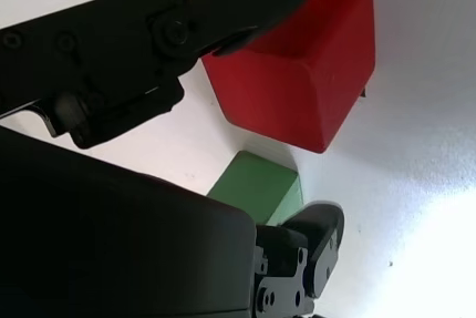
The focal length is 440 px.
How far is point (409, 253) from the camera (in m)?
0.274
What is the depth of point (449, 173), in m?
0.202
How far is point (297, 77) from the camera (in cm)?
13.5
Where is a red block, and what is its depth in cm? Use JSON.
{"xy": [290, 89], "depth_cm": 14.2}
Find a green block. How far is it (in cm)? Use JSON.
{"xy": [256, 184], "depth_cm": 29.0}
